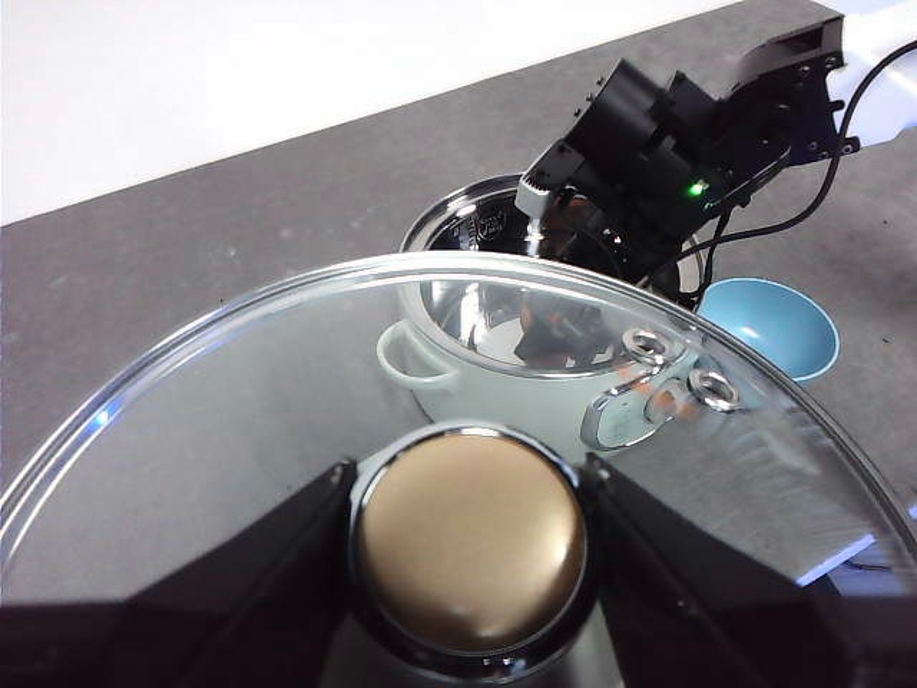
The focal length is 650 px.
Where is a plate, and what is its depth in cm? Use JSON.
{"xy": [774, 323], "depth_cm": 58.4}
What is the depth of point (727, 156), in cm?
36.6
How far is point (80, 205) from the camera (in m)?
0.83
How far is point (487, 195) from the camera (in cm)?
56.9
